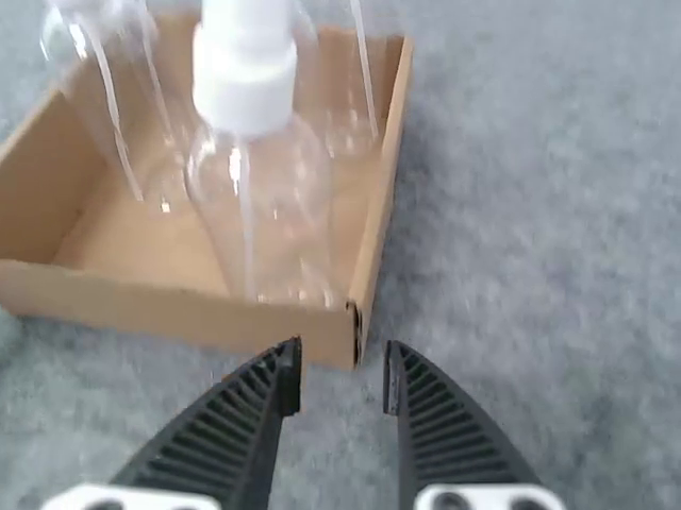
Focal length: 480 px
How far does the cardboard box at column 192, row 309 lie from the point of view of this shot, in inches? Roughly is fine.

7 inches

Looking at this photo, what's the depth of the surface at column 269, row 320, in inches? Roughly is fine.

7 inches

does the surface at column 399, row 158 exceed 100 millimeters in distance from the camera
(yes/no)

yes

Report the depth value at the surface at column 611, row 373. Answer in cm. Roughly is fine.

19 centimeters

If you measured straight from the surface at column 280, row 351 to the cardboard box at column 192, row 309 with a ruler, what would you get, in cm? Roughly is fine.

7 centimeters

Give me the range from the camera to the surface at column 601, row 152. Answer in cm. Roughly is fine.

26 centimeters

